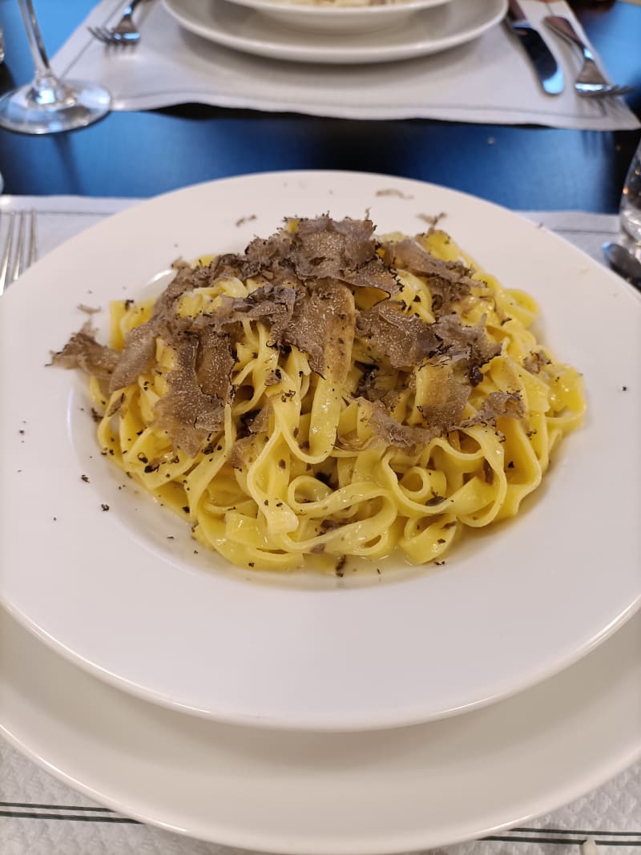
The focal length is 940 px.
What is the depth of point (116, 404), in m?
0.43
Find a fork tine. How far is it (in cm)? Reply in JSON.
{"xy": [18, 251], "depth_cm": 52.4}
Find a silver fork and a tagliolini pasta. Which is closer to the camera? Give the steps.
Silver fork: at (590, 67), depth ≈ 69.5 cm
Tagliolini pasta: at (332, 397), depth ≈ 41.5 cm
Comparison: 41.5 < 69.5
Closer: tagliolini pasta
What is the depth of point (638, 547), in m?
0.37
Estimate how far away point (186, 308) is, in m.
0.43
